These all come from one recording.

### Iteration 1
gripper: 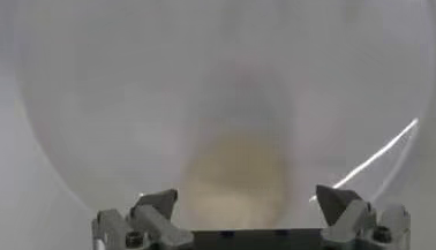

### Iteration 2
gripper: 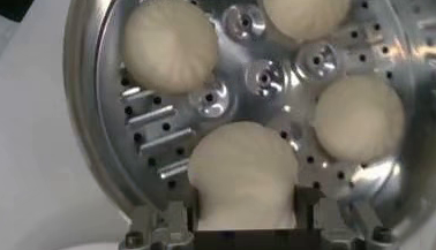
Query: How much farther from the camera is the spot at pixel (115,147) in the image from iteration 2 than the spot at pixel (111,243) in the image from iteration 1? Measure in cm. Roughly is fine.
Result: 15 cm
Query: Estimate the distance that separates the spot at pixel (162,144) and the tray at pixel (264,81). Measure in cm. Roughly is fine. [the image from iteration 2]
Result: 10 cm
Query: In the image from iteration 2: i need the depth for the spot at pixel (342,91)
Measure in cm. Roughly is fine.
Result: 30 cm
